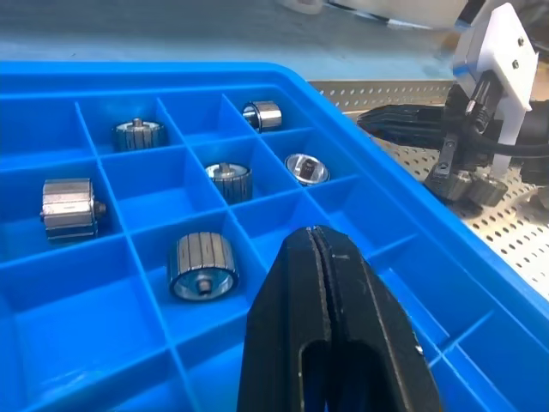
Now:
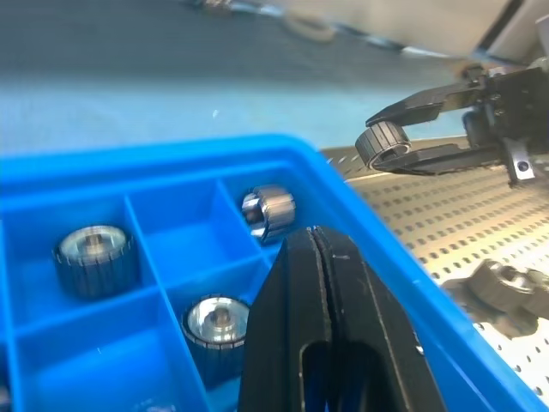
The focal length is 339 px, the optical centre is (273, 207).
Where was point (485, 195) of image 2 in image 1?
hidden
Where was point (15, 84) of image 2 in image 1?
[60, 40]
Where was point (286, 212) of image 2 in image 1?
[275, 117]
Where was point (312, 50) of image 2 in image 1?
[302, 21]
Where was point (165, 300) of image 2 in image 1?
[192, 152]
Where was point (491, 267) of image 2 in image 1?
hidden
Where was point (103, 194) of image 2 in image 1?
[144, 93]
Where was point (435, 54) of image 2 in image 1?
[419, 26]
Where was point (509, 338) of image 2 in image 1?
hidden
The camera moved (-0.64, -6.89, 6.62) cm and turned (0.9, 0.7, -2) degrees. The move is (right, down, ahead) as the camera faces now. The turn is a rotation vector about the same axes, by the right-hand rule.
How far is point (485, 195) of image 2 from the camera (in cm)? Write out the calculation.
Same point in image 1: hidden, so can't triangulate
Depth by eye ≈ 37.4 cm
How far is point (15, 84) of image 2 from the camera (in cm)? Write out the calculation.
Same point in image 1: (60, 40)
Lens distortion: small
Corrected for the turn = (60, 40) rotated by (-0.9, -0.7, 2) degrees = (62, 38)
Shift in x = 62 − 15 = 47 px
Pixels from centre = 62 − 273 = -211 px
Depth = (focal length × move right − pixels from centre × move ahead) ÷ shift = (339 × (-0.64) − (-211) × 6.62) ÷ 47 = (-216.96 − (-1396.82)) ÷ 47 = 1179.86 ÷ 47 = 25.1 cm
